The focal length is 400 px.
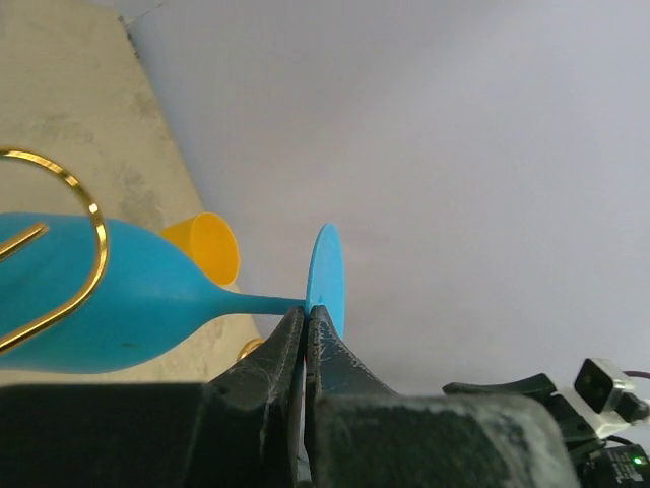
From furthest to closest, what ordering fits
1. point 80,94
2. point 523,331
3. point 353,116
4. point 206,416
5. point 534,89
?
point 523,331
point 353,116
point 534,89
point 80,94
point 206,416

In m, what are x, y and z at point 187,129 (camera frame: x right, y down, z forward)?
(-0.258, -0.213, 0.710)

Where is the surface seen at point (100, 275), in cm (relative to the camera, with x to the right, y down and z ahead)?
(-7.6, 0.9, 12.9)

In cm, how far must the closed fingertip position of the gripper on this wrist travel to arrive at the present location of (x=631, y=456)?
42.7

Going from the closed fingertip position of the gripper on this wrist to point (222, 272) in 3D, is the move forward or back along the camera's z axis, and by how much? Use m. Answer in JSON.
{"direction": "forward", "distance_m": 0.306}

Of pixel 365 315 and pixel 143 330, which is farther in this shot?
pixel 365 315

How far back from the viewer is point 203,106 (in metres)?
0.692

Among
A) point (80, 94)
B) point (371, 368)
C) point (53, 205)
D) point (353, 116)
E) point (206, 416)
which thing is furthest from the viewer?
point (371, 368)

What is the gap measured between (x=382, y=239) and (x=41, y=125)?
0.506 metres

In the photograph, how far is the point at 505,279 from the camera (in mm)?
663

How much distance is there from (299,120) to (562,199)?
43.5cm

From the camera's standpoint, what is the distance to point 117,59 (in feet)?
1.968

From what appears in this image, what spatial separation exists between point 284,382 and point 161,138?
66.8cm

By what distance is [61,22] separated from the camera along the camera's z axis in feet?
1.700

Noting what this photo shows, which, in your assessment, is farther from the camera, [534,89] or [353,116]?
[353,116]

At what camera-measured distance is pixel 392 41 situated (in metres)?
0.596

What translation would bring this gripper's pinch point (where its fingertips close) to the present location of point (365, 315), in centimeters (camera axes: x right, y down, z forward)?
(7.4, 10.3, 59.7)

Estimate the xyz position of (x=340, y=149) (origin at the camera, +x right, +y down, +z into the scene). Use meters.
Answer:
(0.018, -0.163, 0.662)

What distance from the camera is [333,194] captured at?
27.07 inches

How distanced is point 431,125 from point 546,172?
7.39 inches

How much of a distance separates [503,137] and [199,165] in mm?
519

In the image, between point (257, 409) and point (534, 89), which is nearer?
point (257, 409)

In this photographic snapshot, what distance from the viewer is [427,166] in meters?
0.637

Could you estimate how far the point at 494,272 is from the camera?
66.4cm

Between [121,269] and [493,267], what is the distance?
2.067 ft

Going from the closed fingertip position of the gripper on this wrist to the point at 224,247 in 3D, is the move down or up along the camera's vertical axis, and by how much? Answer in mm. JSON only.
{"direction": "up", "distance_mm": 25}

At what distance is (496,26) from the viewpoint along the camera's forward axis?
553 mm
